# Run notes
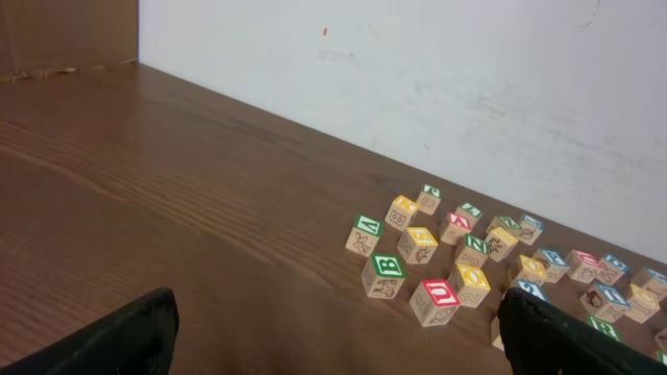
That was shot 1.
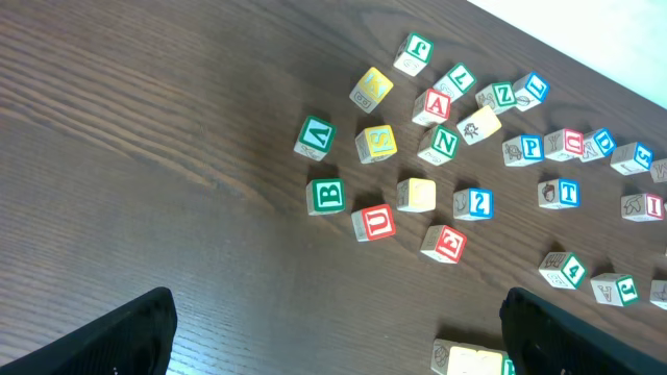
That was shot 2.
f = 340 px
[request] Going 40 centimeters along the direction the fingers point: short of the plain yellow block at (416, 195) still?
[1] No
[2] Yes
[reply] 1
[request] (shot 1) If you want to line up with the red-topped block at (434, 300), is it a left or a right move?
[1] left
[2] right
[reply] 2
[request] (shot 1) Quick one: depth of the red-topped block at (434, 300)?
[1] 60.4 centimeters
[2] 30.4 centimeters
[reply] 2
